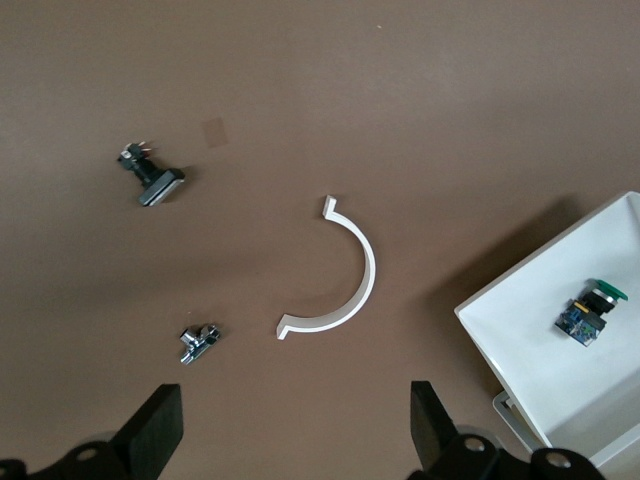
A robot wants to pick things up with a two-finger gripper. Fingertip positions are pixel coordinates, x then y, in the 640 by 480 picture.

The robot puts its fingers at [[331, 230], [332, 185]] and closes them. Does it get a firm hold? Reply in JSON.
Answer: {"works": true}

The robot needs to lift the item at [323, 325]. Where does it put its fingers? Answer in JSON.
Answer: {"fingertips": [[352, 283], [374, 289]]}

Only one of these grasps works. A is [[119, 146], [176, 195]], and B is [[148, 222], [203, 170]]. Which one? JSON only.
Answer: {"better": "A", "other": "slips"}

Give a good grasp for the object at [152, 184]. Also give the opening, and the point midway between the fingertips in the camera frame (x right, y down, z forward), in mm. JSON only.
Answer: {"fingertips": [[134, 184], [165, 155]], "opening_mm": 48, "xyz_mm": [-194, -83, 431]}

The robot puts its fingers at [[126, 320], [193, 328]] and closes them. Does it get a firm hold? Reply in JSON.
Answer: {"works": false, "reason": "finger_hits_object"}

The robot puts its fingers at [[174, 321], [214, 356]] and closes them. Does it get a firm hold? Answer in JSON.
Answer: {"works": true}

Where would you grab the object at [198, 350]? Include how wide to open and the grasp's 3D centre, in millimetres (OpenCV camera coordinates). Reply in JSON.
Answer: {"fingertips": [[176, 326], [211, 352]], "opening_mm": 57, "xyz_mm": [-168, 124, 503]}

